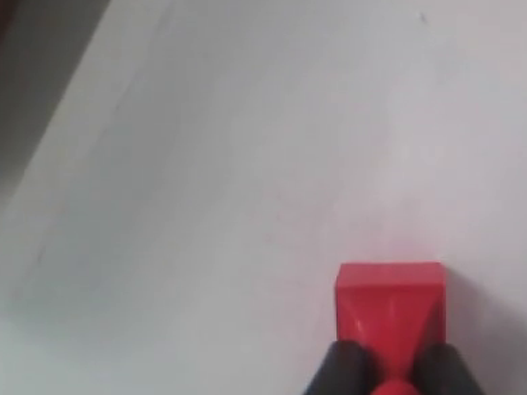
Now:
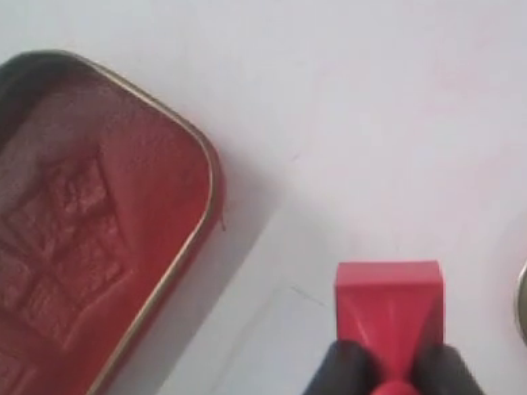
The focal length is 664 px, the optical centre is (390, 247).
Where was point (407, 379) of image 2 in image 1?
moved
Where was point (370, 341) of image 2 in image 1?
moved
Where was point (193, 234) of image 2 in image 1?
out of view
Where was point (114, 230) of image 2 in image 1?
out of view
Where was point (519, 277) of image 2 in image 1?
out of view
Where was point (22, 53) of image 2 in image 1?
out of view
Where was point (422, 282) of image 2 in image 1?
moved
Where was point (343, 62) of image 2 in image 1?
out of view
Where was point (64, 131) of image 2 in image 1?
out of view
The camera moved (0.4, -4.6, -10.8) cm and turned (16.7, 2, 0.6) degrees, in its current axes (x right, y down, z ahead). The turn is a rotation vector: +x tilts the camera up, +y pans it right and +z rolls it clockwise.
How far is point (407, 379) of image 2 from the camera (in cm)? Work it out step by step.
Same point in image 1: it moved, so can't triangulate
Estimated depth ~ 11.2 cm
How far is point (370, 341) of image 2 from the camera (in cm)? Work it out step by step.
Same point in image 1: it moved, so can't triangulate
Estimated depth ~ 11.3 cm
